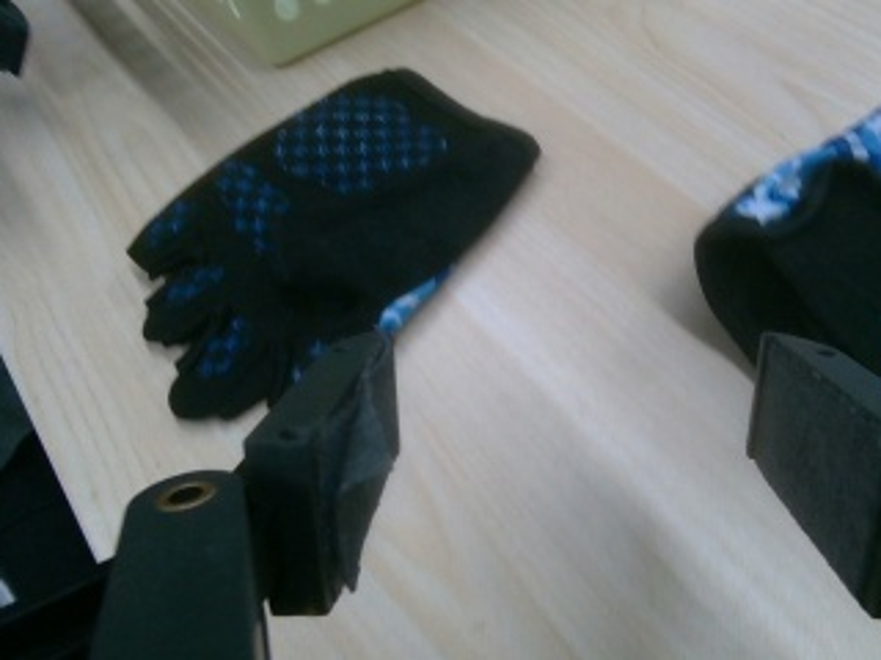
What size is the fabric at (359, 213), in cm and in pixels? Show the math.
Physical size: about 12.5 cm
Endpoints: (150, 340), (504, 127)
Apparent size = sqrt((504 - 150)^2 + (340 - 127)^2) = 413 px
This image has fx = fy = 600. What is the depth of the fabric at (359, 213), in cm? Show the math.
Distance = focal length * physical size / apparent size = 600 * 12.5 / 413 = 18.2 cm
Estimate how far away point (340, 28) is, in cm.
23.6
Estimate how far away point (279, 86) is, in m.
0.227
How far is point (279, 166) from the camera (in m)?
0.187
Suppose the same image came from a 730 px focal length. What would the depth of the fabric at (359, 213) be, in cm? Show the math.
Distance = focal length * physical size / apparent size = 730 * 12.5 / 413 = 22.1 cm
